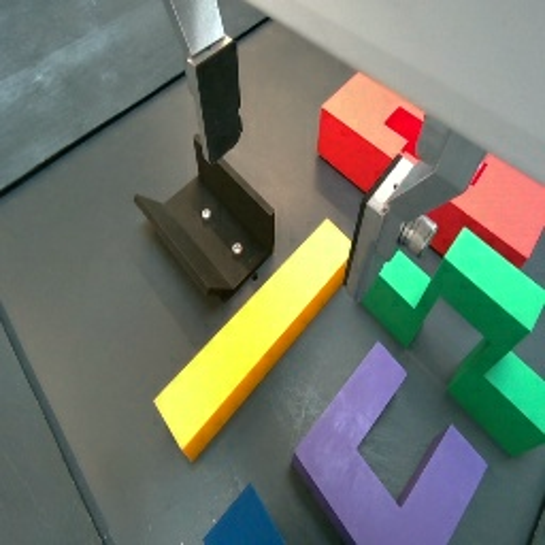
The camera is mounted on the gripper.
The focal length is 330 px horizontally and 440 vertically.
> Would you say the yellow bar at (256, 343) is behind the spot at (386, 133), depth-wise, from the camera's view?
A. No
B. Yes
A. No
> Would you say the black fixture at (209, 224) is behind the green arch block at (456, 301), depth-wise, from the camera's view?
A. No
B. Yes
B. Yes
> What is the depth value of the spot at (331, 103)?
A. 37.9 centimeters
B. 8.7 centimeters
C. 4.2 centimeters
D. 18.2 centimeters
A. 37.9 centimeters
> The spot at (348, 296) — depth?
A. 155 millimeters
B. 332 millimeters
B. 332 millimeters
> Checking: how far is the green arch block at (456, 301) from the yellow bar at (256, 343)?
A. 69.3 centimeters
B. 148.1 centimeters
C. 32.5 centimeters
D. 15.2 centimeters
D. 15.2 centimeters
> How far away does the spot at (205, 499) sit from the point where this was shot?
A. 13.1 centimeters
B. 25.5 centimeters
B. 25.5 centimeters
